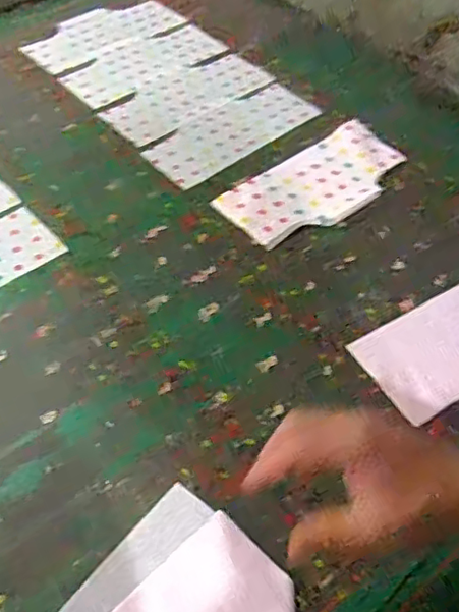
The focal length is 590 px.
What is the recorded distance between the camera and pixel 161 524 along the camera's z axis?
0.55 meters

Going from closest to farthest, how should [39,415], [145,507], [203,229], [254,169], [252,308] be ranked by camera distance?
[145,507] → [39,415] → [252,308] → [203,229] → [254,169]

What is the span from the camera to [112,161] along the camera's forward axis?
90.7cm

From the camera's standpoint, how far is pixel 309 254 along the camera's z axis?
0.80m

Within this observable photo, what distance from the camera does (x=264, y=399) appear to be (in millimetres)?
655

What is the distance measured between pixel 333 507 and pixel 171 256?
0.46m

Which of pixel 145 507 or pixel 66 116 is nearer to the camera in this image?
pixel 145 507

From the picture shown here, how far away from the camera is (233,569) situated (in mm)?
520

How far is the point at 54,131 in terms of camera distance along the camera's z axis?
3.114ft

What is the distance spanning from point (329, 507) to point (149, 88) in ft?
2.81

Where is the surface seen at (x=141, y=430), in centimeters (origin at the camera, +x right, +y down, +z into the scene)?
(-9.1, 12.9, 61.0)

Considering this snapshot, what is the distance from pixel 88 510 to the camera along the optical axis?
0.56m

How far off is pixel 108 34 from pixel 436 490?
105.3 centimetres

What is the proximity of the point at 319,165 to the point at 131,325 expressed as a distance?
397 mm

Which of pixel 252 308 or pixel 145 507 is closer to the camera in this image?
pixel 145 507

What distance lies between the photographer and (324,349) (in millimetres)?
696

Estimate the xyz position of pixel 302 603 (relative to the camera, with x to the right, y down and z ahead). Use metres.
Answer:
(0.064, 0.259, 0.500)

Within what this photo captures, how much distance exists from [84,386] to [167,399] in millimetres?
93

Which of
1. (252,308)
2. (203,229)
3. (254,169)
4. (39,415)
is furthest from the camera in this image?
(254,169)

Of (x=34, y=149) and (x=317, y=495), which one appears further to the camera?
(x=34, y=149)

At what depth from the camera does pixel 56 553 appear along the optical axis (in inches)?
20.98

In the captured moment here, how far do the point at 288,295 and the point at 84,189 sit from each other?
336 millimetres

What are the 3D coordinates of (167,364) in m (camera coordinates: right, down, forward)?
(-0.070, 0.066, 0.668)
